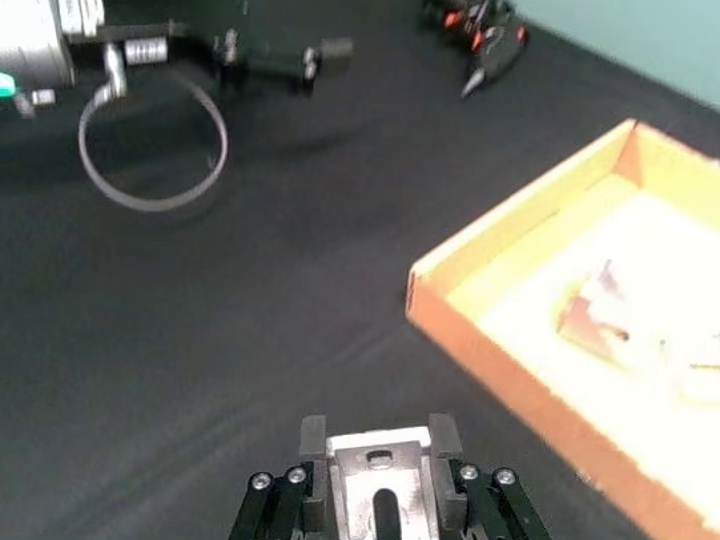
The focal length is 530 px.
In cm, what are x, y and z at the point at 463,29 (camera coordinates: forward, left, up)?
(46.1, -9.2, 21.3)

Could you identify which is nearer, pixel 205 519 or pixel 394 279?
pixel 205 519

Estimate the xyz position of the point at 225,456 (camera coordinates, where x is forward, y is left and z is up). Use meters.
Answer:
(0.240, 0.062, -0.086)

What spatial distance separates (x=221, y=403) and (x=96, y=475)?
63 millimetres

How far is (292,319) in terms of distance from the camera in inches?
11.36

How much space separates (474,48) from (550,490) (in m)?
0.370

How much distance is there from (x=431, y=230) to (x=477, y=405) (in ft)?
0.389

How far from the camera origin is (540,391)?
0.755 ft

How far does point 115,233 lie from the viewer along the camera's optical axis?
32.5cm

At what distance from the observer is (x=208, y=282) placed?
30.3cm

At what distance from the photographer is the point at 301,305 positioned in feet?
0.968

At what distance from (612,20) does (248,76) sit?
2.130ft

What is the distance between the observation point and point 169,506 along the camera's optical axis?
0.225m

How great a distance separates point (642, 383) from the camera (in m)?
0.269

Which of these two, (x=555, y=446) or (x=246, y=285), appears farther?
(x=246, y=285)

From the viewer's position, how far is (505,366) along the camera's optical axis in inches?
9.50

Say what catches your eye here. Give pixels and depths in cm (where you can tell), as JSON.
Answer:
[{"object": "silver angle iron", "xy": [378, 488]}, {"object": "box", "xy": [519, 213], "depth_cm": 30.5}]

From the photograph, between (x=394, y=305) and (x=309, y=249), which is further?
(x=309, y=249)
